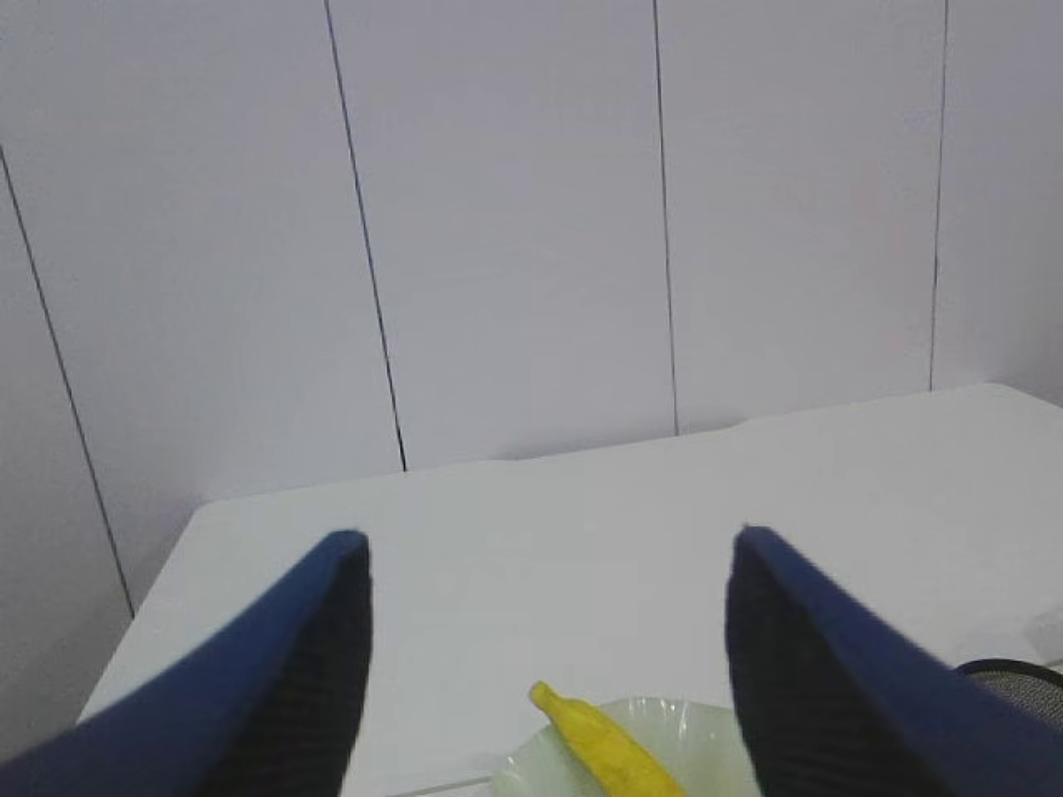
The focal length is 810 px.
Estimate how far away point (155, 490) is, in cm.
109.8
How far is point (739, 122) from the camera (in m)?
1.055
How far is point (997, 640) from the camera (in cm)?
68.3
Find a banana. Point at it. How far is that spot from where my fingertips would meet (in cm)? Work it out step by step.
Where the fingertips would meet: at (548, 586), depth ~ 12.0 cm
Banana: at (608, 739), depth ~ 53.8 cm
Forward = object depth - fingertip depth = 53.8 - 12.0 = 41.8 cm
Right of the fingertips ~ 4.7 cm
Down from the fingertips ~ 21.0 cm
Distance = sqrt(forward**2 + right**2 + down**2) = sqrt(41.8**2 + 4.7**2 + 21.0**2) = 47.0 cm
